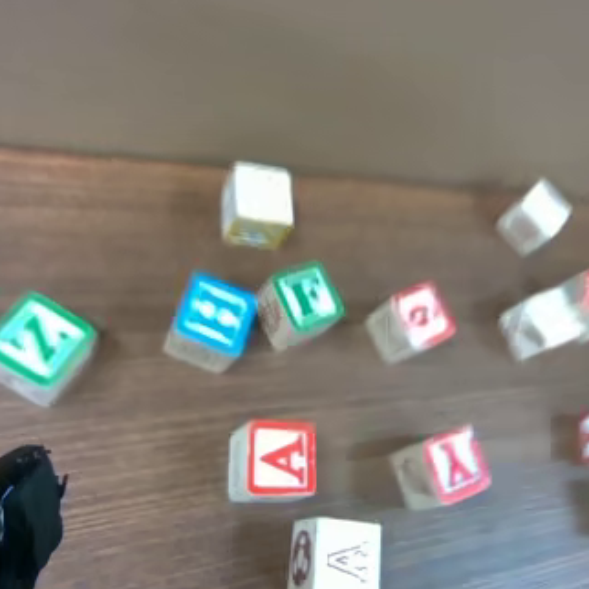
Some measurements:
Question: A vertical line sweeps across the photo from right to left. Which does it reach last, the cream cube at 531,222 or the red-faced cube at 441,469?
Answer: The red-faced cube.

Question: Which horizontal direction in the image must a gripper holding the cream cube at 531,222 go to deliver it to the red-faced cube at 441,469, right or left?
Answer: Left.

